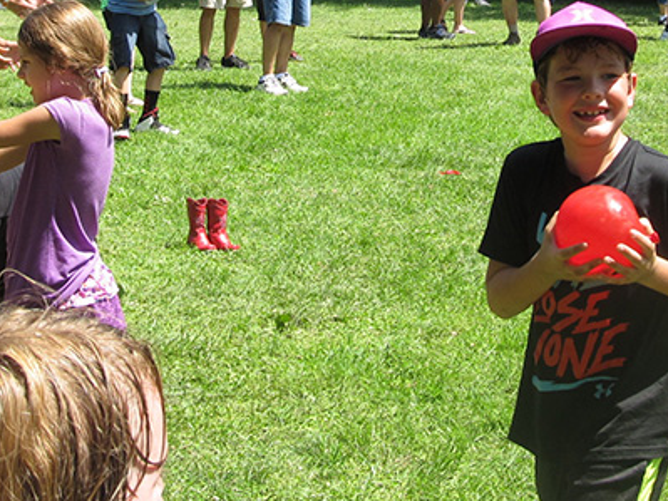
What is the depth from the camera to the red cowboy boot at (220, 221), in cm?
626.2
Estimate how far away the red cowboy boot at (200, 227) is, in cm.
628.9
